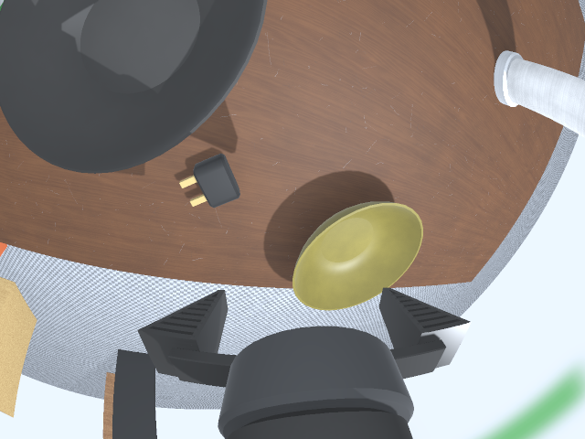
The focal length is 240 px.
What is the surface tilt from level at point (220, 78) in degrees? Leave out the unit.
66
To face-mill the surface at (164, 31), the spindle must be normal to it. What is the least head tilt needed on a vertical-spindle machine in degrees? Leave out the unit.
0
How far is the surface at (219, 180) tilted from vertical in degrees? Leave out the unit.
90
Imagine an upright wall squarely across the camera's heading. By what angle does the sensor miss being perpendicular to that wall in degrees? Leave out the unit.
39
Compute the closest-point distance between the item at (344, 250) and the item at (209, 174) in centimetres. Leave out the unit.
8.2
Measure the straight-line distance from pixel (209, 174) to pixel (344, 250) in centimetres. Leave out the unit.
20.9
